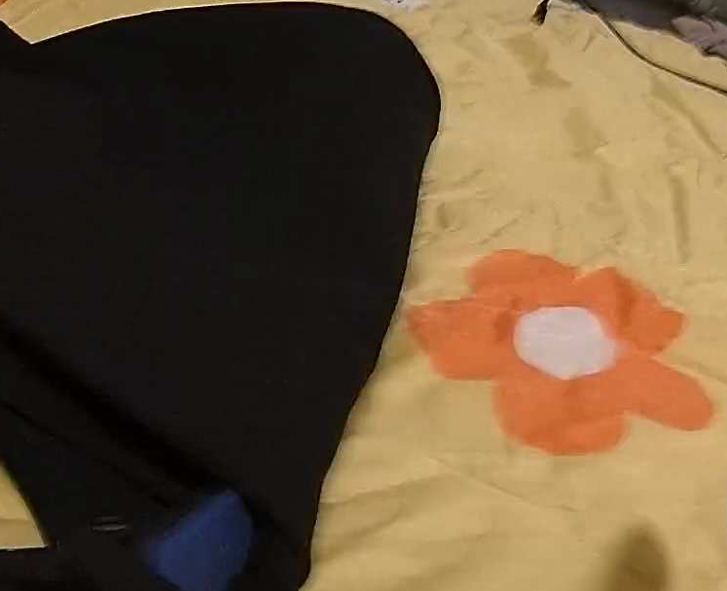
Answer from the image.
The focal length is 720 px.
Need depth of the spot at x=342, y=243 from the camera.
Roughly 22.1 centimeters.
Which one's further back, the spot at x=90, y=330 or the spot at x=374, y=297?
The spot at x=374, y=297.
Do you think the spot at x=405, y=19 or the spot at x=337, y=460 is closer to the camera?
The spot at x=337, y=460.
How distant is the spot at x=90, y=330 from the spot at x=380, y=433?
Roughly 7.9 centimeters.
Tell me the distance from the camera to the spot at x=95, y=201.
Roughly 21.2 centimeters.
How far off is the spot at x=380, y=433 from whoever took this picture?
Roughly 18.8 centimeters.
Distance from the spot at x=374, y=297 to the spot at x=337, y=460?
Roughly 5.4 centimeters.
